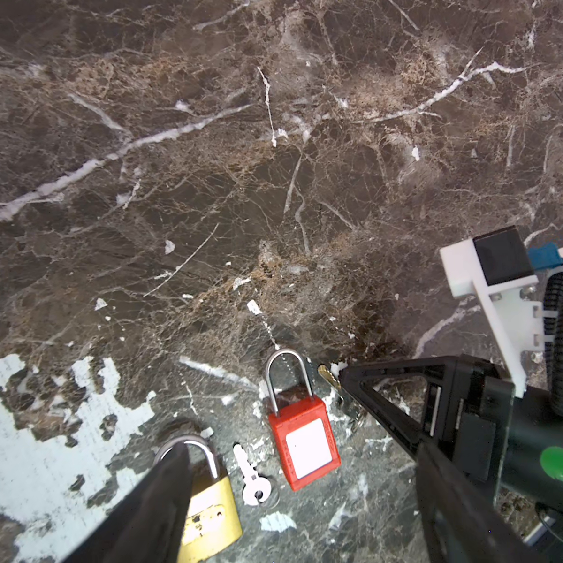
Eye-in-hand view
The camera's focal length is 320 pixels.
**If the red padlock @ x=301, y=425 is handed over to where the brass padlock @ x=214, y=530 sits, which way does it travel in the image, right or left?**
left

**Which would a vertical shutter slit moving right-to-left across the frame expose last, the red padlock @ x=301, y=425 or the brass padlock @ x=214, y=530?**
the brass padlock

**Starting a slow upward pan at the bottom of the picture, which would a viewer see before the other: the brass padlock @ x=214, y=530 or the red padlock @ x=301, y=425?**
the brass padlock

